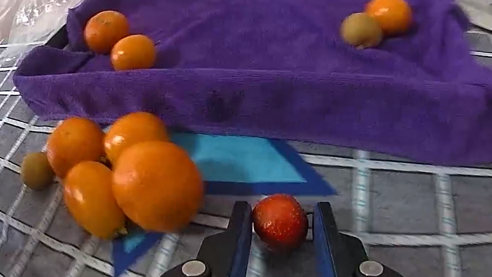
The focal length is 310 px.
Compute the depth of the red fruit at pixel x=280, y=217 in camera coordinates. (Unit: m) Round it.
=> about 0.11 m
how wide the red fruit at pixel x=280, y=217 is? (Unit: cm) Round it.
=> about 2 cm
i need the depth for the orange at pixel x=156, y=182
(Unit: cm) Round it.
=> about 11 cm
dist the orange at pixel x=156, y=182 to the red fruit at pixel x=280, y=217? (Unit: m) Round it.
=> about 0.05 m
